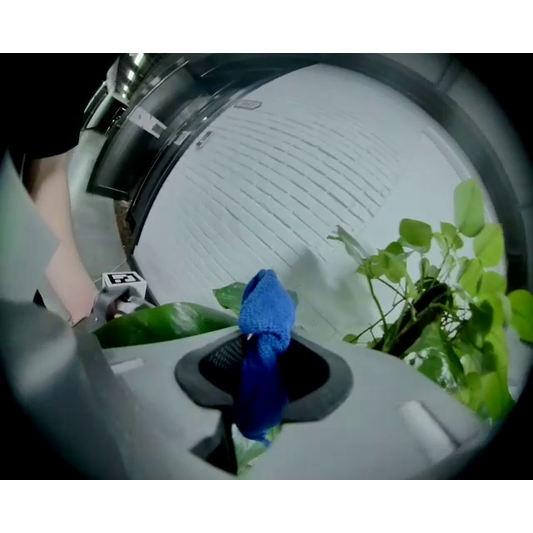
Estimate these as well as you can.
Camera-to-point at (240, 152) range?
0.603 metres.

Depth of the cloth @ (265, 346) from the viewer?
0.074 metres.

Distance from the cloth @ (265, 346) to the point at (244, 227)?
0.610 metres.

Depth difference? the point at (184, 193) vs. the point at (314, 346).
0.665 metres.

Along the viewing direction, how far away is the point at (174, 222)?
0.767 metres.

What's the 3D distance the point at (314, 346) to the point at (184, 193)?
1.068 metres.

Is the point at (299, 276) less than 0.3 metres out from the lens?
No.

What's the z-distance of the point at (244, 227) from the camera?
0.620 metres.

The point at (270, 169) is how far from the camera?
0.566 metres.

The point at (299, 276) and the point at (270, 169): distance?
0.563 metres.

